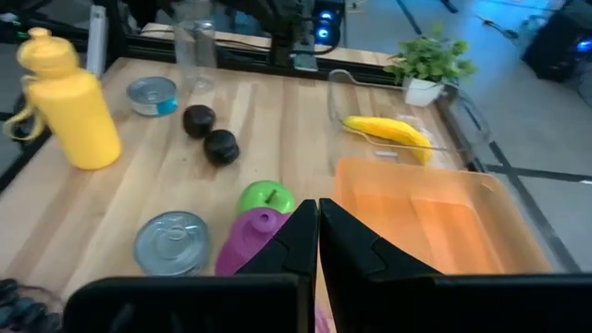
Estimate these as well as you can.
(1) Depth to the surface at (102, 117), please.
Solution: 41.3 cm
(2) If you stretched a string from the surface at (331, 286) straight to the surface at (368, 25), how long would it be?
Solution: 365.3 cm
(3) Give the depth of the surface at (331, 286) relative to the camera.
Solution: 8.7 cm
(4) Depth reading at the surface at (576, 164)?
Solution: 202.7 cm
